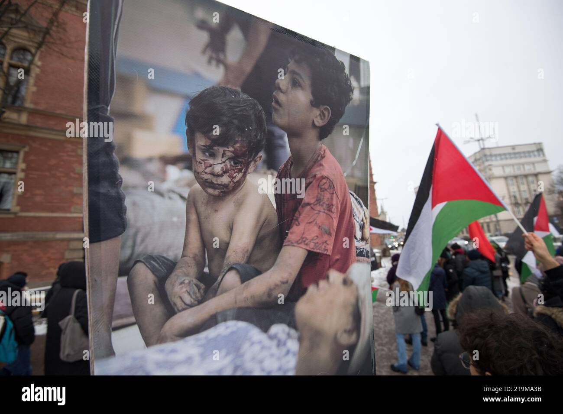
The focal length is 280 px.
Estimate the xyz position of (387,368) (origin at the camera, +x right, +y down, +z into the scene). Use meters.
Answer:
(1.83, 2.78, 4.81)

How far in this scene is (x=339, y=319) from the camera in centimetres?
224

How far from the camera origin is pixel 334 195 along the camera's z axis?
91.4 inches

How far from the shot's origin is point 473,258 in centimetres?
567

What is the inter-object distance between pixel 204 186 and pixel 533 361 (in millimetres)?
1922

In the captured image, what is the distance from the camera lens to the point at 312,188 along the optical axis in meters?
2.21

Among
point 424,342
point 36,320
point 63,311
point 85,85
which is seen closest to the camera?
point 85,85

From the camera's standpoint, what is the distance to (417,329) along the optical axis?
4645 mm

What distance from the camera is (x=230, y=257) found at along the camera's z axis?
5.81 feet

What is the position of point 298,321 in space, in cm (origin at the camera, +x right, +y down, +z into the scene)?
(12, 83, 202)

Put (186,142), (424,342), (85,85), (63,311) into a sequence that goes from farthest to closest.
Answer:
1. (424,342)
2. (63,311)
3. (186,142)
4. (85,85)

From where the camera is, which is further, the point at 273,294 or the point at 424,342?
the point at 424,342

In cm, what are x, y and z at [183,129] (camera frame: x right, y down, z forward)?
(-58, -45, 164)

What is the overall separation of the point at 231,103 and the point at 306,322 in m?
1.62

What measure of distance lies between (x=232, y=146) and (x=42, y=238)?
1249 cm

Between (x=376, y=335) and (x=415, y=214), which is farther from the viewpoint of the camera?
(x=376, y=335)

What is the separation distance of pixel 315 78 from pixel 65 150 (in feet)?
42.7

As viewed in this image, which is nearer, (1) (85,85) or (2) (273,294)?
(1) (85,85)

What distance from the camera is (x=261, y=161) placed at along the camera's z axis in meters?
1.99

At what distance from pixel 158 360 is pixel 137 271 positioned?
0.50 m

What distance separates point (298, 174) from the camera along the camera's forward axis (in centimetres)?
218
